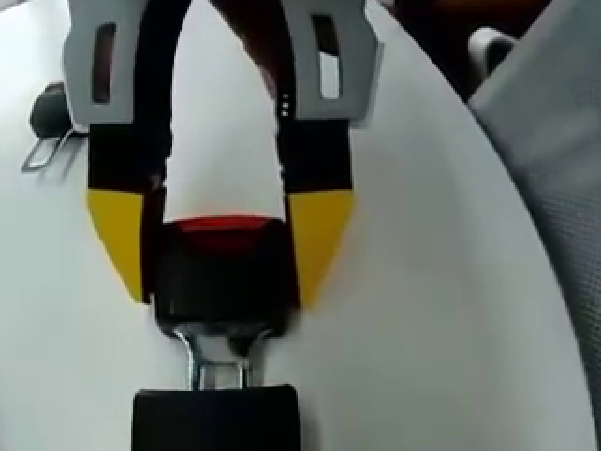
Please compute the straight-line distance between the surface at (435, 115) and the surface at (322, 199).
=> Looks like 16 centimeters.
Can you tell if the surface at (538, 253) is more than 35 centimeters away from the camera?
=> No
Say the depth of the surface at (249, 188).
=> The surface at (249, 188) sits about 19 centimeters away.
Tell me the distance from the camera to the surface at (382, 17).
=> That's 36 centimeters.
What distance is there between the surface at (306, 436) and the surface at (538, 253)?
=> Best guess: 16 centimeters.
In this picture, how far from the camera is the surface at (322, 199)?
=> Maybe 13 centimeters.
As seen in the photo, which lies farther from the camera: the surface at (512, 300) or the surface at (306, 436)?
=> That's the surface at (512, 300).
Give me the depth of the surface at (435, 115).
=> It's about 25 centimeters away.
